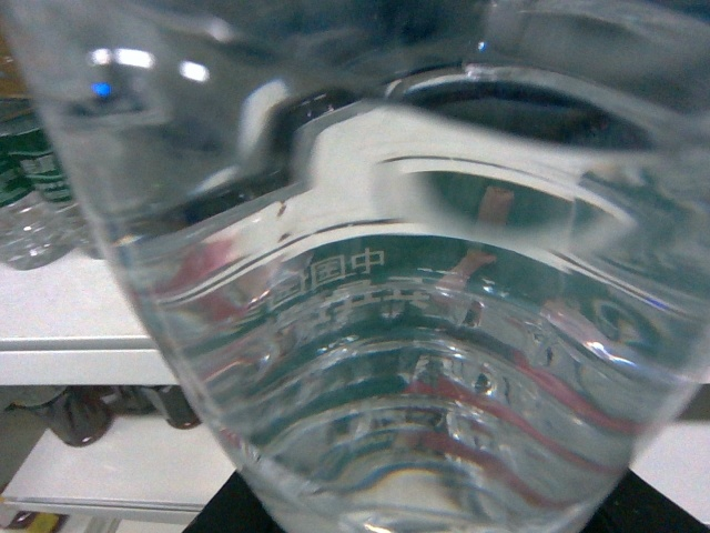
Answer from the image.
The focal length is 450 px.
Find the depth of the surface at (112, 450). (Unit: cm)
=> 58 cm from the camera.
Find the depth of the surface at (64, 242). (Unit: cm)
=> 40 cm from the camera.
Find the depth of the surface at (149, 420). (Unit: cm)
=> 61 cm from the camera.
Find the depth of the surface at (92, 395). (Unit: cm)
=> 59 cm from the camera.
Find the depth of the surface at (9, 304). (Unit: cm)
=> 35 cm from the camera.
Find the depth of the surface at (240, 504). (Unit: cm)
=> 6 cm from the camera.
